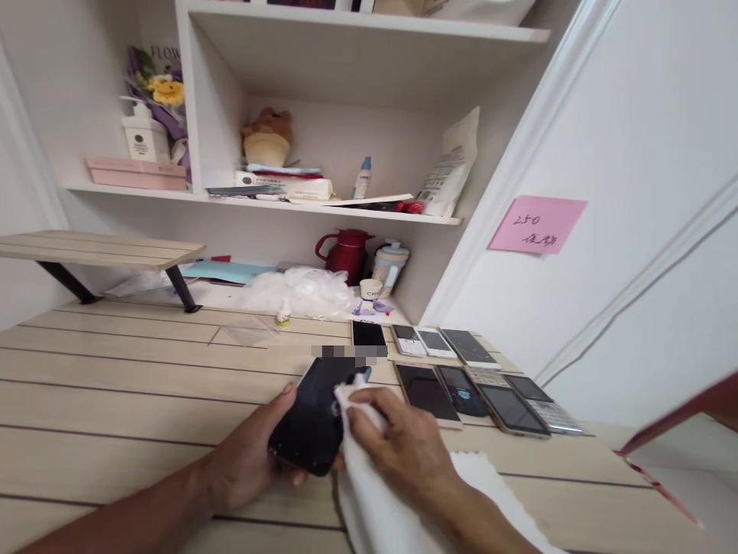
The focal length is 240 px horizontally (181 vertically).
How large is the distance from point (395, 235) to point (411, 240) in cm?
9.9

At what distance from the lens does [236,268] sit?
0.794 metres

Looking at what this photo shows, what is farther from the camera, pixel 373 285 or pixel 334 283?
pixel 373 285

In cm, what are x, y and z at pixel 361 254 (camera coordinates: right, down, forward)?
(-2.7, -9.7, 82.2)

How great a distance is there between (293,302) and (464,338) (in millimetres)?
422

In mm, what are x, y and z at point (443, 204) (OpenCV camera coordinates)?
(149, -201, 556)

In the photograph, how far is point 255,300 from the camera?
1.936ft

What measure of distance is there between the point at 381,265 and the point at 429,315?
0.235m

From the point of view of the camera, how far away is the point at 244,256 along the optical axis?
868 mm

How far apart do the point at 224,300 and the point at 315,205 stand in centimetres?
43.9

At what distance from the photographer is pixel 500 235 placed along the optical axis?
57.2 cm

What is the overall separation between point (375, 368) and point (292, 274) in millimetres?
421

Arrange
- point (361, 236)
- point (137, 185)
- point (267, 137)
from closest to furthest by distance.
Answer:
1. point (137, 185)
2. point (267, 137)
3. point (361, 236)

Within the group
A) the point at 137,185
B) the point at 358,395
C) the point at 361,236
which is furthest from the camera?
the point at 361,236

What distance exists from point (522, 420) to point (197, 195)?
0.755 m

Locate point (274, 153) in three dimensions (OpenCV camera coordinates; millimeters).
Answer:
(-250, -441, 606)

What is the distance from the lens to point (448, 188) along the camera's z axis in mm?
539

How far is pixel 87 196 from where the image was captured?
0.410m

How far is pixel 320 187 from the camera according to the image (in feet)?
2.117

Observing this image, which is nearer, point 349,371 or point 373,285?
point 349,371

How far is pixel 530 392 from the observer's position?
494 mm

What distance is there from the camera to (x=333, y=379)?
0.979 feet

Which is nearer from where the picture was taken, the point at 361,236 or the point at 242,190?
the point at 242,190
